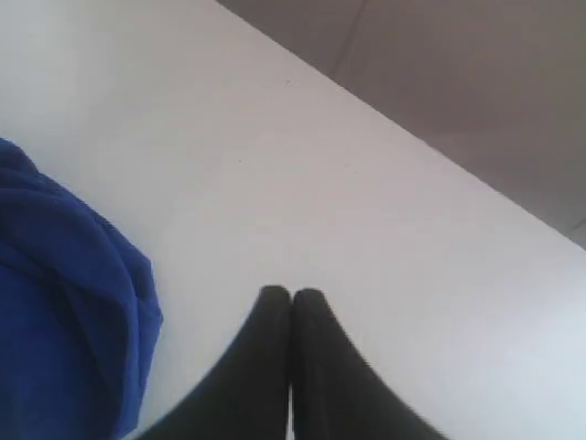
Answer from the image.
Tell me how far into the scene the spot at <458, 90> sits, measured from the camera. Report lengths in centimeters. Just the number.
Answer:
103.5
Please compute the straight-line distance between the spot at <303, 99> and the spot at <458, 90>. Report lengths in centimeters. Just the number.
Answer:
53.9
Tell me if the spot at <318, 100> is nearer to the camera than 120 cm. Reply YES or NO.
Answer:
YES
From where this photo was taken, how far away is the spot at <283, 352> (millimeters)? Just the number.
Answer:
93
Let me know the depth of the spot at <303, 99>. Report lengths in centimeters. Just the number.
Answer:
60.5
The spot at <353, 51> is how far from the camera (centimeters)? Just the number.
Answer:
108.9
